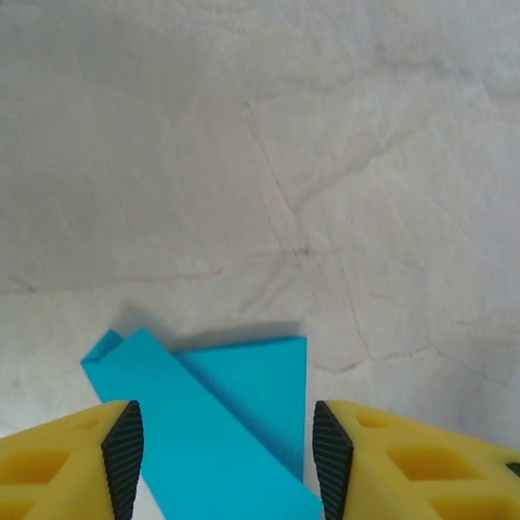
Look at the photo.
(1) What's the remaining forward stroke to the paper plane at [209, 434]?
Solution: approx. 0.038 meters
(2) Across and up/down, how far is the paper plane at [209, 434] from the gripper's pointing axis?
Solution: 0.006 meters left, 0.047 meters down
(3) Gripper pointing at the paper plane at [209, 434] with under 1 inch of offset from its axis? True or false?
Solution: false
